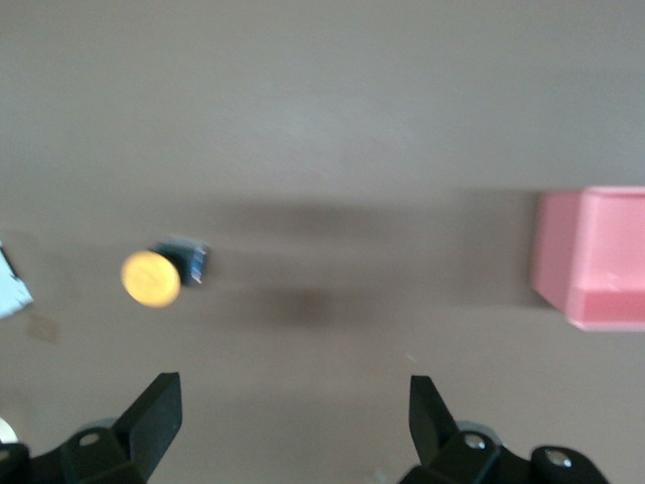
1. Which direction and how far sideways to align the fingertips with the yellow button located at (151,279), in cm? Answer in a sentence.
The lateral move that lines the hand up with the yellow button located at (151,279) is 11.3cm left.
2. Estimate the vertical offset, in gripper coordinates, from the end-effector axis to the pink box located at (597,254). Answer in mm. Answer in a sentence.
The gripper's vertical error to the pink box located at (597,254), expressed in its own frame, is 26mm up.
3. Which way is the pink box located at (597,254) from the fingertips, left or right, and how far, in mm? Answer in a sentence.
The horizontal offset in the image from the tool tip to the pink box located at (597,254) is 268mm right.
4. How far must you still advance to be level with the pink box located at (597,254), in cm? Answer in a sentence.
Along the gripper's pointing direction, the pink box located at (597,254) lies ahead of the fingertips by 20.1cm.
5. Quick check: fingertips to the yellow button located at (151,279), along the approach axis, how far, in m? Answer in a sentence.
The along-axis distance from the fingertips to the yellow button located at (151,279) works out to 0.119m.
